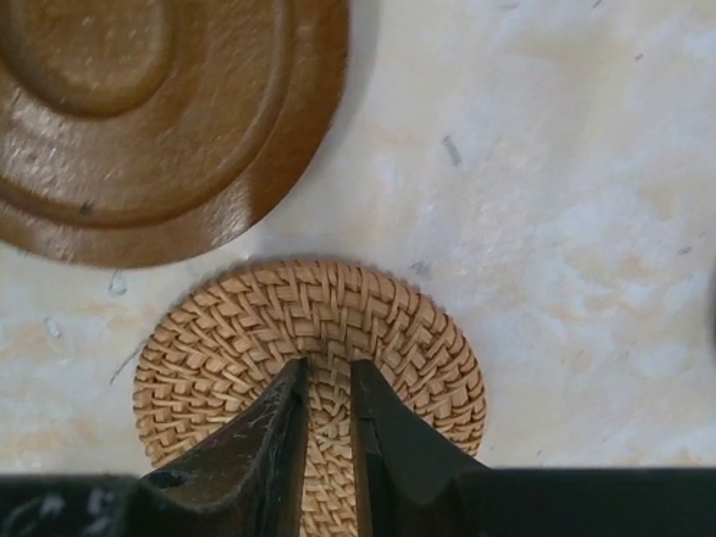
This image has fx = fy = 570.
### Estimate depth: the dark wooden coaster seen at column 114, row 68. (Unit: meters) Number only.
0.119

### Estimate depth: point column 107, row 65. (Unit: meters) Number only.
0.119

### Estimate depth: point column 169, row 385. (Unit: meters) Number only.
0.151

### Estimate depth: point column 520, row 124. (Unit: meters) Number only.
0.133

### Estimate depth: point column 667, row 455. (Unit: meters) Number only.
0.172

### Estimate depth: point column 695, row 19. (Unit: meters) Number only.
0.126

